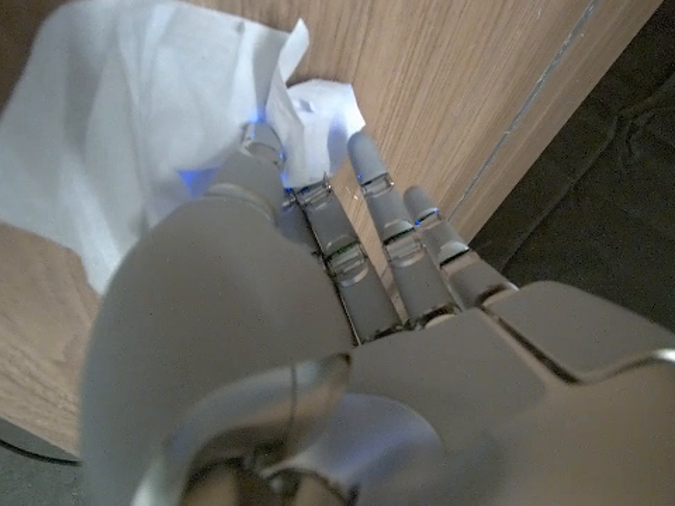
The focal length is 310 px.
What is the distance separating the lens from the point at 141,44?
0.312ft

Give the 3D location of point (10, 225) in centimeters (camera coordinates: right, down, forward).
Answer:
(-10.7, -0.8, 10.5)

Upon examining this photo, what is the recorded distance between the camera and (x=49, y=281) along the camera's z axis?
0.127m

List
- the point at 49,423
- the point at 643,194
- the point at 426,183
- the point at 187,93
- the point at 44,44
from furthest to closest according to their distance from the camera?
the point at 643,194
the point at 426,183
the point at 49,423
the point at 187,93
the point at 44,44

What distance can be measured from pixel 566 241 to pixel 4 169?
2.375ft

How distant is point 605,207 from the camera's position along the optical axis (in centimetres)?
52.3

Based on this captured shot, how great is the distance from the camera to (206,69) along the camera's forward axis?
0.109 meters

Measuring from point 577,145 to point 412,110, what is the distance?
1.588 ft

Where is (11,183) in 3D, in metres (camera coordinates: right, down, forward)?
(-0.098, -0.019, 0.098)

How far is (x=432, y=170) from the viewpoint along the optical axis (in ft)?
0.974

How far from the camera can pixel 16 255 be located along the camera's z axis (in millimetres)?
112

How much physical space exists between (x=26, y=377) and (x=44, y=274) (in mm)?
66

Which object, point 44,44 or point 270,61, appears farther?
point 270,61

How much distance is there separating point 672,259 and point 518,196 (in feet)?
0.808

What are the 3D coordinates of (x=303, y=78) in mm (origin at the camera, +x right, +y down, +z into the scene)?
(-15, -69, 136)

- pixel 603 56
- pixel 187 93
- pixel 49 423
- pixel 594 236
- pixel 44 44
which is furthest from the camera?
pixel 594 236

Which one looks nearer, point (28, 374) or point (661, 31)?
point (28, 374)

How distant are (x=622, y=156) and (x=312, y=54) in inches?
22.95

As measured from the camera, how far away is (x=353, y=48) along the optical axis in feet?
0.468

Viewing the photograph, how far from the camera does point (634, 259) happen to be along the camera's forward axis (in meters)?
0.517

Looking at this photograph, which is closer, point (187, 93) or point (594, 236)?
point (187, 93)

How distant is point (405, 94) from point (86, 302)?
0.641 ft

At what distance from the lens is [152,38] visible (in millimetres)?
96
